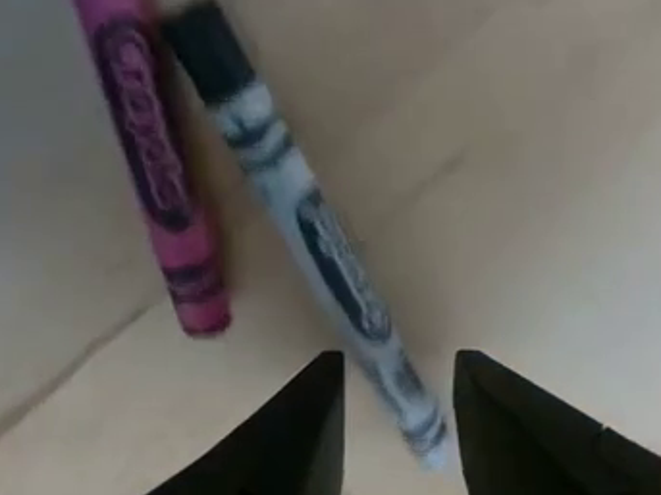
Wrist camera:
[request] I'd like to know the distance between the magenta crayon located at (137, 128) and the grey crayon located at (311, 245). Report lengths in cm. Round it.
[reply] 3cm
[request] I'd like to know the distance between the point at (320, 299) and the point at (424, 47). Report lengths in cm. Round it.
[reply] 4cm
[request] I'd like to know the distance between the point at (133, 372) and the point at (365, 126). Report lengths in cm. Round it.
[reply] 6cm
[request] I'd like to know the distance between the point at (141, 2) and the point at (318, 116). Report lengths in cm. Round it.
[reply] 3cm
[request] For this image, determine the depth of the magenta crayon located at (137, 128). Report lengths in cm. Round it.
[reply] 9cm
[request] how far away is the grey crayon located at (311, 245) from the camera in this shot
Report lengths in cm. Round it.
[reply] 10cm
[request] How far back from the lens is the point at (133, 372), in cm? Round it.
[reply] 11cm
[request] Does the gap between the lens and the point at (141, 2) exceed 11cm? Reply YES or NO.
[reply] NO
